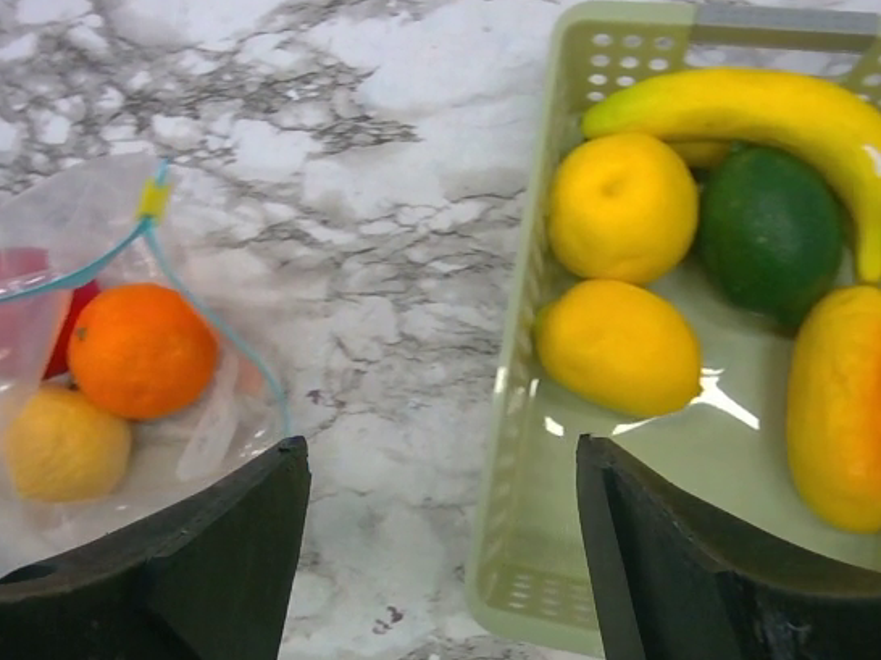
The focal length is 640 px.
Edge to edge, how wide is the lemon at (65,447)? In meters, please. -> 0.062 meters
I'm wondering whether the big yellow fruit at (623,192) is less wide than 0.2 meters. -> yes
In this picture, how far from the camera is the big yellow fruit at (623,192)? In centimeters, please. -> 29.4 centimeters
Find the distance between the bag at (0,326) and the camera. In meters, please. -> 0.331 meters
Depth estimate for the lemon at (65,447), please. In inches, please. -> 13.0 inches
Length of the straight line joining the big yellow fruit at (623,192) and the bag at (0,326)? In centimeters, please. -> 32.7 centimeters
